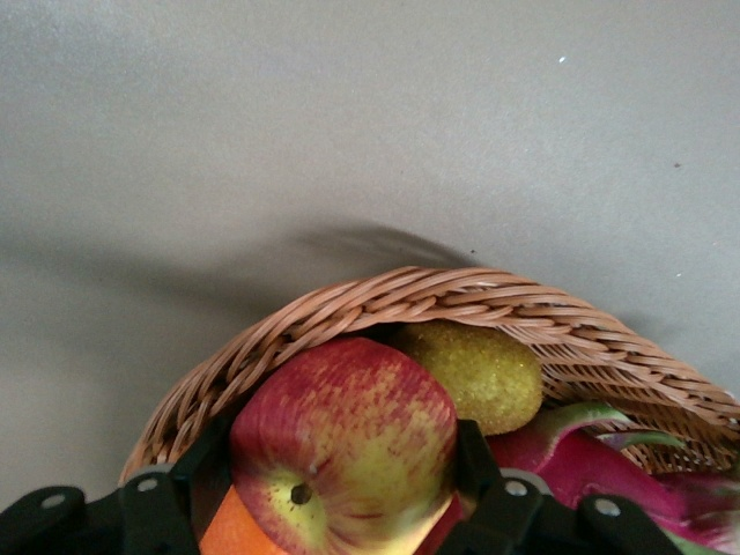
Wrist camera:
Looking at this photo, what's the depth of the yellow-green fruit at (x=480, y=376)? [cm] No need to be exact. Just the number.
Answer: 17
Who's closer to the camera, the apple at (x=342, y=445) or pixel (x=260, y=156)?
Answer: apple at (x=342, y=445)
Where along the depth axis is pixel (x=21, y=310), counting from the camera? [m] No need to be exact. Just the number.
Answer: 0.20
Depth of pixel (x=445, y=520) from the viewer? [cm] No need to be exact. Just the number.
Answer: 17
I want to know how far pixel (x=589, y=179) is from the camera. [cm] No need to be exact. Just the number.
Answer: 22
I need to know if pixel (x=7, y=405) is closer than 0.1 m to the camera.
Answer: no
